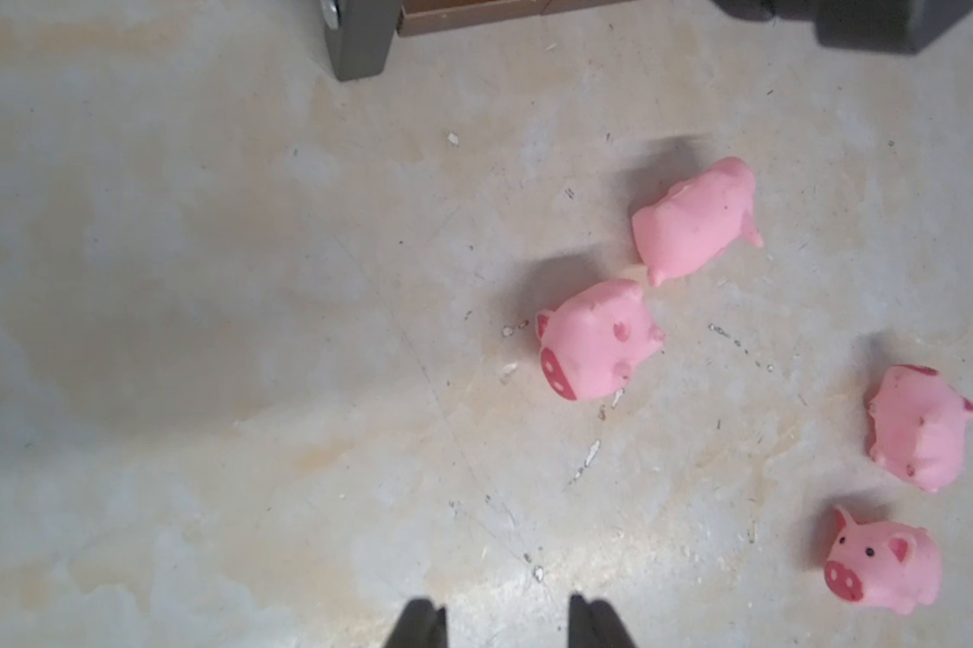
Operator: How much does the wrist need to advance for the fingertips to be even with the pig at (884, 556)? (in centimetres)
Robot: 8.5
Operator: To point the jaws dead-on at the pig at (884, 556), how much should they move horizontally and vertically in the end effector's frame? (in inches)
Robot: 5.8 right and 3.8 down
